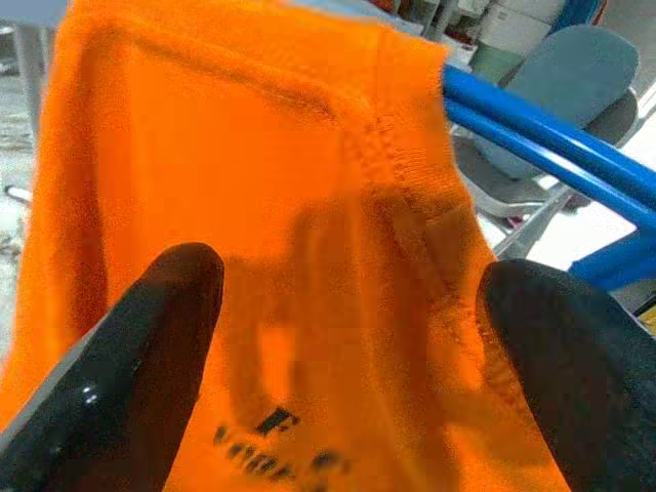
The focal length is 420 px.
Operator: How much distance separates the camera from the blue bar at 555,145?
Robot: 85 mm
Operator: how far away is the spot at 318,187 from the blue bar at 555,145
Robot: 54 mm
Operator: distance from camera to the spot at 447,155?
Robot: 90 mm
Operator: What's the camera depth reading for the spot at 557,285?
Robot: 79 mm
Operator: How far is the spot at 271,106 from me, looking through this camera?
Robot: 101 mm
